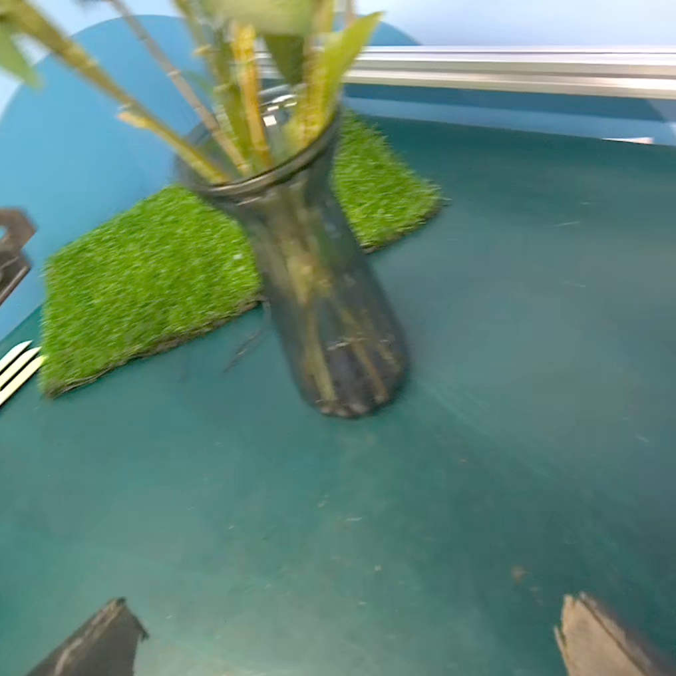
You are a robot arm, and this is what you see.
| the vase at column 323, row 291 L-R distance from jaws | left: 13 millimetres |
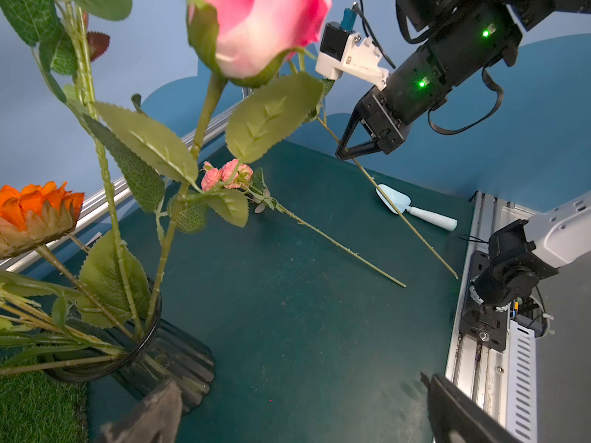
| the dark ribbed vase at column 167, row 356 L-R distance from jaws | left: 149 millimetres |
